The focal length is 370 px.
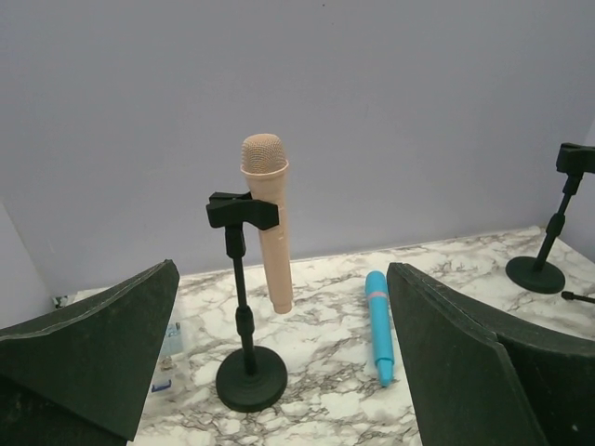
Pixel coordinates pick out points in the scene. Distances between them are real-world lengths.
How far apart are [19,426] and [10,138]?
678 millimetres

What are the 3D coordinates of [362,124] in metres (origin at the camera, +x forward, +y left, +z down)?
(0.690, -0.118, -0.196)

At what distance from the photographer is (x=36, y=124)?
574mm

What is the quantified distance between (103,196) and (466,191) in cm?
75.6

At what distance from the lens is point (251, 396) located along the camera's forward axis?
1.714ft

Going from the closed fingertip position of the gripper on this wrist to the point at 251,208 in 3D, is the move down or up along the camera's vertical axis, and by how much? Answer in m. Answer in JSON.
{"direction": "up", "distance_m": 0.039}

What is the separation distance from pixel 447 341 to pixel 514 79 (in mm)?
792

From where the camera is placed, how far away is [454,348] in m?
0.086

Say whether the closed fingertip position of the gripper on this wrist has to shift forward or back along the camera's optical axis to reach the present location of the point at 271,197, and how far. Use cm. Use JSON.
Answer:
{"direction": "forward", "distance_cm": 23.4}

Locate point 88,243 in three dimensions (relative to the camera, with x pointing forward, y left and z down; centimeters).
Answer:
(70.0, 41.0, 3.2)

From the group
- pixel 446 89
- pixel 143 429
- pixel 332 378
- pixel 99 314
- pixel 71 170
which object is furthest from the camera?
pixel 446 89

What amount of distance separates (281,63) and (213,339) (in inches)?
19.04

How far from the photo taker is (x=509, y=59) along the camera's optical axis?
26.85 inches

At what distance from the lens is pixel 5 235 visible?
2.030 feet

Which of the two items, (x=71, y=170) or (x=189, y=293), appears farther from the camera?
(x=189, y=293)

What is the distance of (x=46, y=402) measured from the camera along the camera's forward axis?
7.4 cm

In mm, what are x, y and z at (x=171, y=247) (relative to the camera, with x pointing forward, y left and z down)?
(743, 263, 41)

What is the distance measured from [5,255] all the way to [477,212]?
0.963m

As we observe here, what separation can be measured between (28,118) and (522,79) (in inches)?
34.93

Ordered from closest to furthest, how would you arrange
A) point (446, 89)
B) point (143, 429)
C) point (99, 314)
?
point (99, 314), point (143, 429), point (446, 89)

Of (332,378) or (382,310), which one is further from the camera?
(382,310)

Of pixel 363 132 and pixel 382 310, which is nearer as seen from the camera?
pixel 382 310

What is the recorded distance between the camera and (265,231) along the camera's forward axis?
1.327ft

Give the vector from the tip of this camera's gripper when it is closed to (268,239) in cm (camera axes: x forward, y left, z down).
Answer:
(26.2, 2.9, -0.6)

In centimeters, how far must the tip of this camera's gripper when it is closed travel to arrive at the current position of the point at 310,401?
45.1

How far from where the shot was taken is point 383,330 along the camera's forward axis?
0.605 meters

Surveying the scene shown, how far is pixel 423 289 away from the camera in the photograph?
109 millimetres
